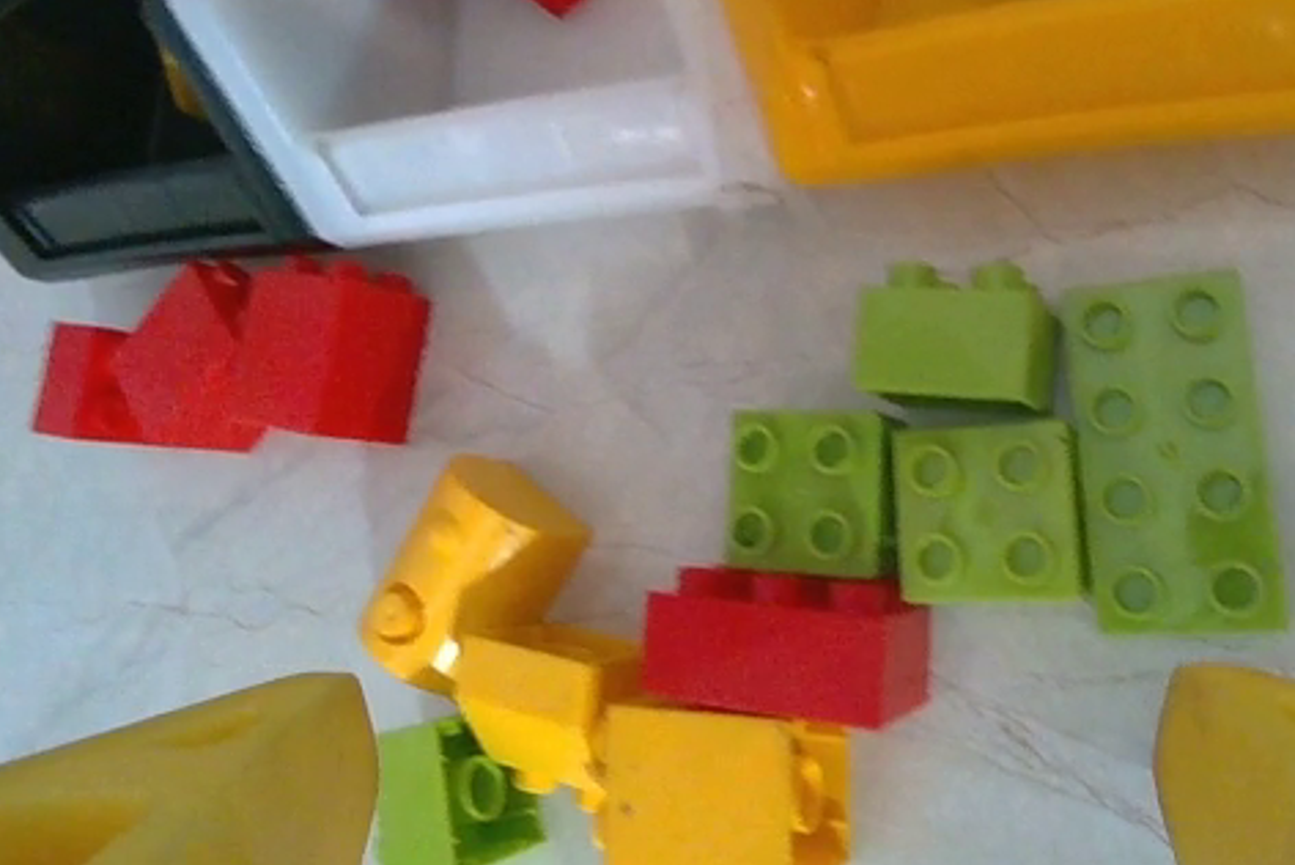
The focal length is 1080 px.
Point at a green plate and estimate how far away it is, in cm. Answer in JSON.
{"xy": [1175, 448], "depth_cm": 18.9}
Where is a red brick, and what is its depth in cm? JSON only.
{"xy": [786, 646], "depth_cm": 19.3}
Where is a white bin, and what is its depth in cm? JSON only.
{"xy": [511, 152], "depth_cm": 22.8}
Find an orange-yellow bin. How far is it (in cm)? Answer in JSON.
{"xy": [1115, 70], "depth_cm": 17.7}
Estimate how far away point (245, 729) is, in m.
0.078
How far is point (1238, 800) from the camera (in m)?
0.079
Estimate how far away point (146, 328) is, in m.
0.283
